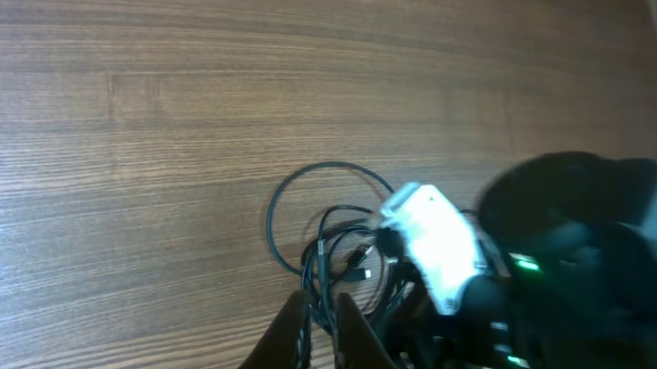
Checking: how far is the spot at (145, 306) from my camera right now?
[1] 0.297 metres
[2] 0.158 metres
1

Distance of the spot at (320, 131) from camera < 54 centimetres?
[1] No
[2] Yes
2

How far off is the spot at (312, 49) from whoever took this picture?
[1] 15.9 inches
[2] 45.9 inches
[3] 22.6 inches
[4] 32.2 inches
1

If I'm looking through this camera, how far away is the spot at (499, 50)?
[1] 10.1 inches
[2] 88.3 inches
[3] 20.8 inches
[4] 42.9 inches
3

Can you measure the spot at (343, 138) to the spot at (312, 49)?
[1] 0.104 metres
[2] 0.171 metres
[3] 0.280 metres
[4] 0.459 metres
1

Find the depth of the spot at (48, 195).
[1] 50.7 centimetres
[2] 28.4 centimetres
2

